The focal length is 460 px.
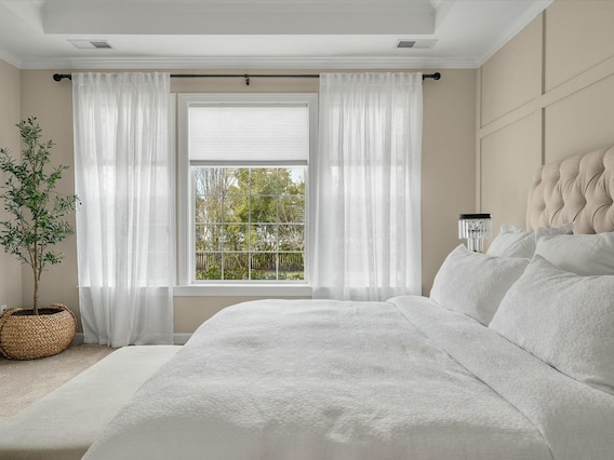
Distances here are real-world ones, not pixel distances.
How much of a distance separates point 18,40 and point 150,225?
6.18 feet

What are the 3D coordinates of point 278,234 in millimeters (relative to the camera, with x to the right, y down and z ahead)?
(-283, 48, 4535)

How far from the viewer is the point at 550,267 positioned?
1758 mm

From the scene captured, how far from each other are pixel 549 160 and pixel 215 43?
9.12ft

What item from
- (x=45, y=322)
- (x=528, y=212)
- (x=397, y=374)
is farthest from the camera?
(x=45, y=322)

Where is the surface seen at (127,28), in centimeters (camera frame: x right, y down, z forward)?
(-145, -163, 371)

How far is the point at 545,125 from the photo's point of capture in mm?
3190

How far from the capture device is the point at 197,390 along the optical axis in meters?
1.26

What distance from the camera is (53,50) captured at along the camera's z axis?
4.08 m

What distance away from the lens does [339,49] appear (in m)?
4.09

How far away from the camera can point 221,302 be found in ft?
14.4

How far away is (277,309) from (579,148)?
6.65 feet

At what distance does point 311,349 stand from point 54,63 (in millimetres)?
4047

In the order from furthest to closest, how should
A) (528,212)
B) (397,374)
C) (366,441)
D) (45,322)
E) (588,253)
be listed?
(45,322) > (528,212) > (588,253) > (397,374) > (366,441)

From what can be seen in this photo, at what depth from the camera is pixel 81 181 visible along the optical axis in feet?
13.9

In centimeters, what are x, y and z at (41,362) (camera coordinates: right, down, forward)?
(-218, 109, 376)

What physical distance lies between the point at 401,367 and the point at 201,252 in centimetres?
332

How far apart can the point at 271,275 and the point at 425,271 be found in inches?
58.5

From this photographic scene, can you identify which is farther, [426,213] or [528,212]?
[426,213]

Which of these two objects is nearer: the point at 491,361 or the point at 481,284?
the point at 491,361

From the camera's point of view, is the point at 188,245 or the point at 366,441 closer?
the point at 366,441

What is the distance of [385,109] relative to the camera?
168 inches

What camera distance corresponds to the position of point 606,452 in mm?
1056
